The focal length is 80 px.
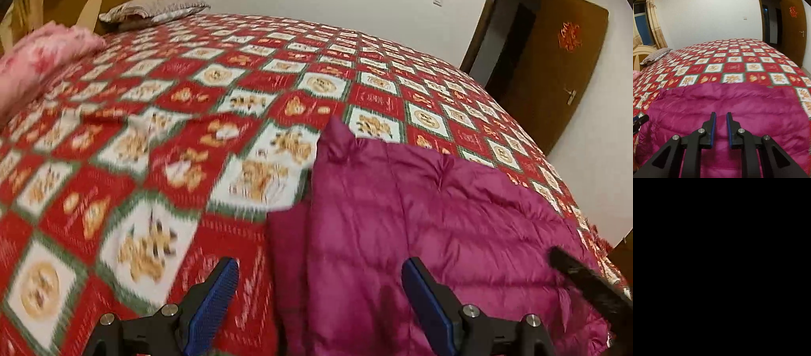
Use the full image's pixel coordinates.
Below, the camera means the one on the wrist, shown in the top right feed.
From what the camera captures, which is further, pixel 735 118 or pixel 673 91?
pixel 673 91

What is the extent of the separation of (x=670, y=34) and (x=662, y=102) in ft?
6.482

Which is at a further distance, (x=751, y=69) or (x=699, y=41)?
(x=699, y=41)

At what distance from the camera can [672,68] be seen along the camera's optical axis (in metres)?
0.507

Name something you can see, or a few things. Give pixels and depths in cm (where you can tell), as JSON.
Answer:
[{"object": "brown door", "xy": [792, 31]}, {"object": "jacket", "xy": [722, 104], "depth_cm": 14.7}, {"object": "cream headboard", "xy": [638, 54]}]

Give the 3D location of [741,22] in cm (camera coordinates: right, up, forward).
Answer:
(39.2, 130.8, 124.4)

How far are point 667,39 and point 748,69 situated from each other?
1924 millimetres

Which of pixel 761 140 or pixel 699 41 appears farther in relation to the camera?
pixel 699 41

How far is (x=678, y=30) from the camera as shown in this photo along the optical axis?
50.99 inches

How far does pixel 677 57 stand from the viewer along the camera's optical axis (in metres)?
0.722

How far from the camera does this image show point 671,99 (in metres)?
0.178

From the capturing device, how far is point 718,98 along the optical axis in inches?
6.34

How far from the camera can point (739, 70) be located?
0.347m

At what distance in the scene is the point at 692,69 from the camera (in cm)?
41.6

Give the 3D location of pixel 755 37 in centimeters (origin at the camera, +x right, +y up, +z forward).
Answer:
(69.9, 108.2, 141.1)

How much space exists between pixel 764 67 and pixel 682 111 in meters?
0.364

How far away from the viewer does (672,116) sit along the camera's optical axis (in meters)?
0.136

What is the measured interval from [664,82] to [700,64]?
22.5cm
